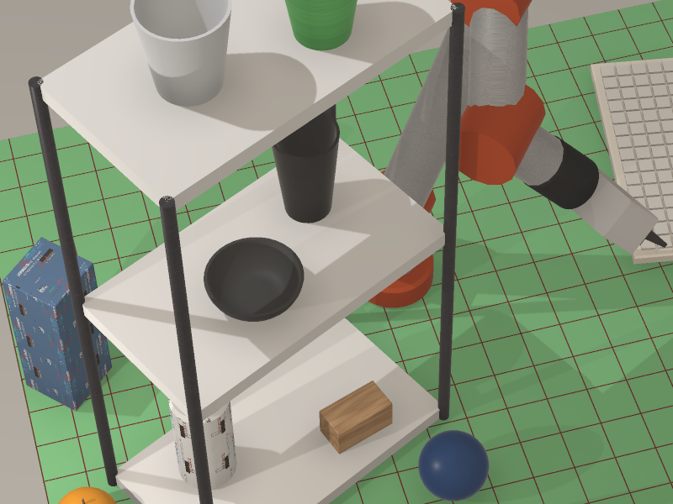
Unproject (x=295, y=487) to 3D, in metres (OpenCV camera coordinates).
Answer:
(-0.043, 0.246, 2.213)

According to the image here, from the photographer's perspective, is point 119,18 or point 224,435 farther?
point 119,18

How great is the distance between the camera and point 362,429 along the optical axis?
2.229 meters

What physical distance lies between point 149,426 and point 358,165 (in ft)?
1.329

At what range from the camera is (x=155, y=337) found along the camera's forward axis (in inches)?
77.25

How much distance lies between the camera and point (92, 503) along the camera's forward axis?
84.79 inches

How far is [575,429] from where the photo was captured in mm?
2270

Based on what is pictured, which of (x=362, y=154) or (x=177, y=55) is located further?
(x=362, y=154)

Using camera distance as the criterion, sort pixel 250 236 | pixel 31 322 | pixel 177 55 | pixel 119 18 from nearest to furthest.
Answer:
pixel 177 55 → pixel 250 236 → pixel 31 322 → pixel 119 18

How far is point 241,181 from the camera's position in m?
2.492

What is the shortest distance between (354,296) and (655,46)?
2.583 ft

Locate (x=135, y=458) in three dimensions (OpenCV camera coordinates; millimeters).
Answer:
(-212, 218, 2239)

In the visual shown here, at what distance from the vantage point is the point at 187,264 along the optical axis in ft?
6.607

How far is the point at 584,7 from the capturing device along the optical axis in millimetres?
3566

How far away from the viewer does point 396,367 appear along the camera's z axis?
2304mm

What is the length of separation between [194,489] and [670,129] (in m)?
0.731

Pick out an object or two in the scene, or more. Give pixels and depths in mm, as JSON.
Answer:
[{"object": "ball", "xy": [453, 465], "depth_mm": 2166}]

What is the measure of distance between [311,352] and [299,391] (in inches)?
2.07
